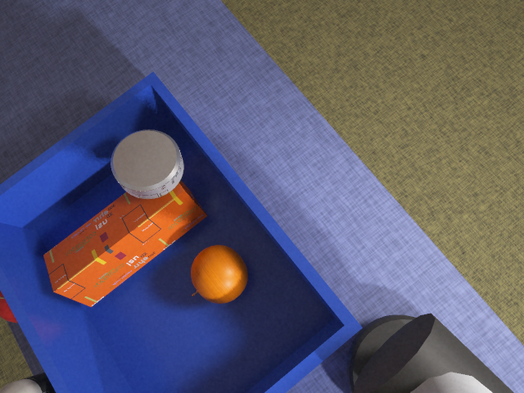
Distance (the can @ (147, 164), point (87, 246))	13.6 cm
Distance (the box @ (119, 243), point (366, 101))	111.7 cm
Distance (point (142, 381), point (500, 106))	138.4 cm
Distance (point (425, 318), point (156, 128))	43.9 cm
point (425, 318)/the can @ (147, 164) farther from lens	the can @ (147, 164)
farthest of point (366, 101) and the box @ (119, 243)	point (366, 101)
